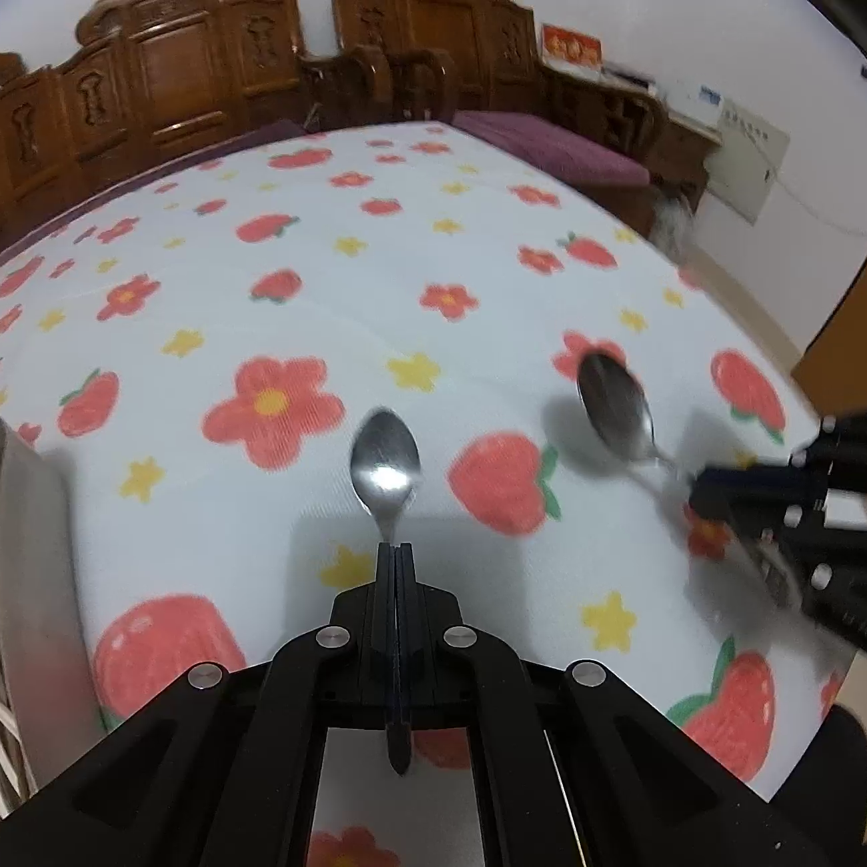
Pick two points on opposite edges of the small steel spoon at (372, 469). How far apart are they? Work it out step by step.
Real size: about 2.9 cm
Opposite edges: (350, 459), (414, 488)
Size in the image = sqrt((414 - 350)^2 + (488 - 459)^2) = 70 px
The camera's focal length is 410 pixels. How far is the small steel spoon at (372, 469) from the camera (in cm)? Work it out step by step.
Depth = focal length * real size / size in the image = 410 * 2.9 / 70 = 17.0 cm
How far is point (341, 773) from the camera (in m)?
0.115
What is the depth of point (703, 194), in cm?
102.2
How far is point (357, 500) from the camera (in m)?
0.172
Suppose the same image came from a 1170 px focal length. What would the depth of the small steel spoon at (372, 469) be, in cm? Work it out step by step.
Depth = focal length * real size / size in the image = 1170 * 2.9 / 70 = 48.5 cm
